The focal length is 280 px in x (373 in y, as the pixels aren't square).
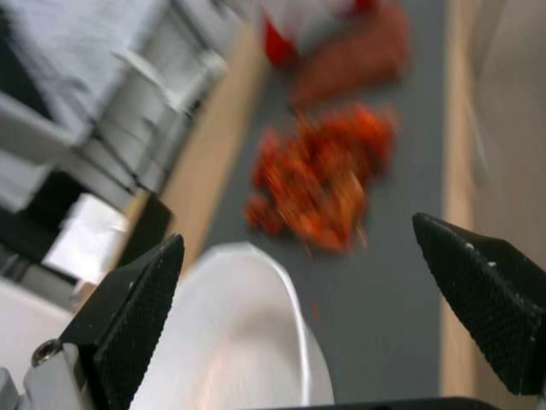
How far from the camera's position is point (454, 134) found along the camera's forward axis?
347mm

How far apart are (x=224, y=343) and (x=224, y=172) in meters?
0.346

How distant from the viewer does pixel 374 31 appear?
505mm

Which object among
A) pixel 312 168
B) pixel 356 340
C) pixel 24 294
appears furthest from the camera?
pixel 24 294

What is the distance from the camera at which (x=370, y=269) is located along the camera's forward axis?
1.041 ft

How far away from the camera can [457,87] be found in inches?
15.05

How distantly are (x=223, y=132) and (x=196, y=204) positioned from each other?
0.613 feet

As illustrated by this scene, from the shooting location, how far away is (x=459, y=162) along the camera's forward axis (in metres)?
0.325

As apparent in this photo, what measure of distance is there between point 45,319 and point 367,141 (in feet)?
2.106

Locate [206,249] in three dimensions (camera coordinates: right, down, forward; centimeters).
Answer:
(-12.2, 5.9, 51.2)

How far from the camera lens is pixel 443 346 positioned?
246 mm

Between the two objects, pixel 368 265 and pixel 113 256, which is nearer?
pixel 368 265

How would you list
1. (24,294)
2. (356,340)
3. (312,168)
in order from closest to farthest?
(356,340) < (312,168) < (24,294)

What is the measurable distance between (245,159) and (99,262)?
341 millimetres

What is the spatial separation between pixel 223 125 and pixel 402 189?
0.527m

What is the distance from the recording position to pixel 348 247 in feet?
1.140

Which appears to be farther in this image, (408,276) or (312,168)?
(312,168)

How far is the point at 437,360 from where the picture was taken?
24.3 cm

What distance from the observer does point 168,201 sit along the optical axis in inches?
28.11

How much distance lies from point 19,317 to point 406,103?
731mm

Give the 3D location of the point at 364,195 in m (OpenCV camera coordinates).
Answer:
(0.124, -0.011, 0.373)

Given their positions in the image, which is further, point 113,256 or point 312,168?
point 113,256

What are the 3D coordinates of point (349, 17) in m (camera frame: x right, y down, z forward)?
(0.148, -0.271, 0.533)
